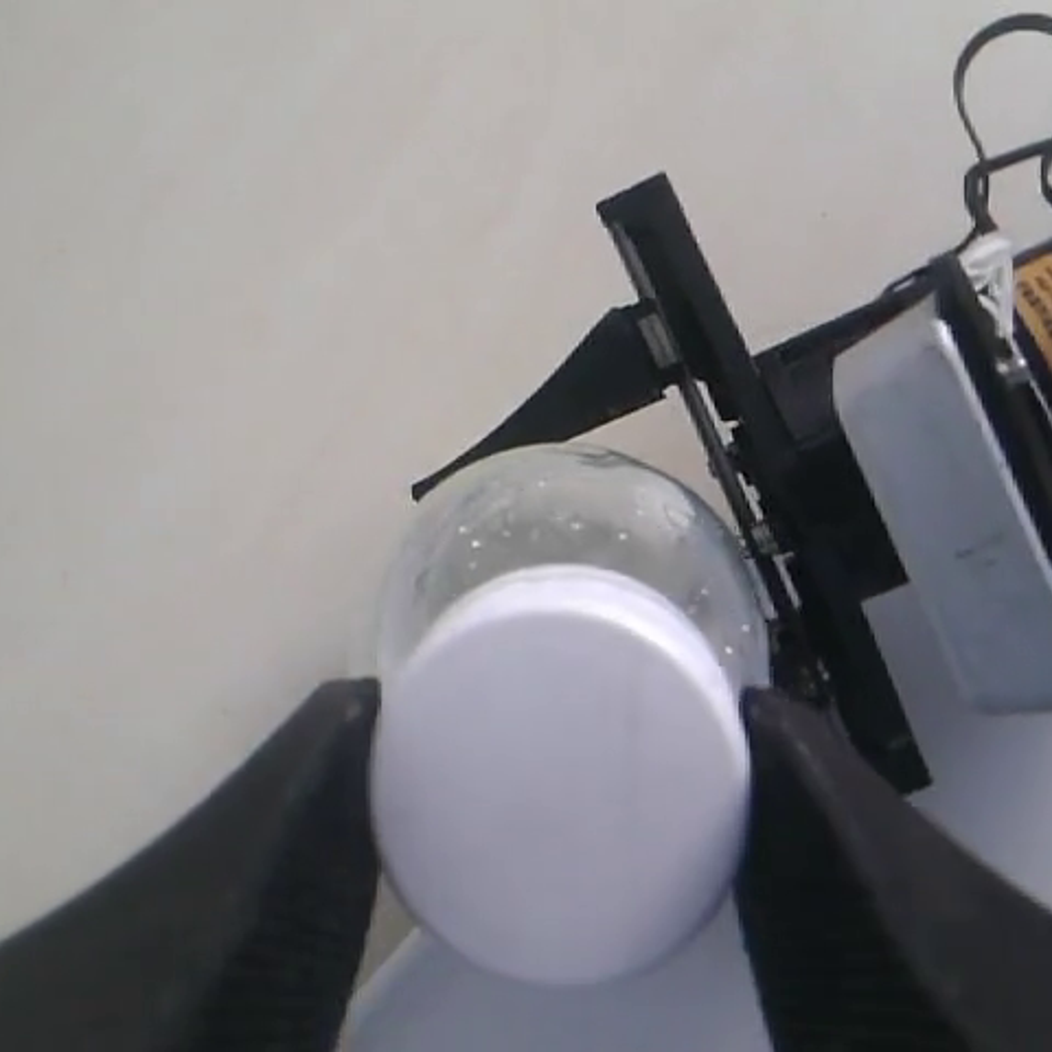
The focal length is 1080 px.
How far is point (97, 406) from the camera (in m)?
0.354
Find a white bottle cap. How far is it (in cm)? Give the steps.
Position in the image: (564, 765)
Opposite edges: (561, 566), (561, 982)
Span in pixels = 982 - 566 = 416 px
Real span: about 3.9 cm
Depth = focal length * real span / span in pixels = 1080 * 3.9 / 416 = 10.1 cm
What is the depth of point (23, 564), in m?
0.347
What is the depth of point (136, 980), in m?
0.067
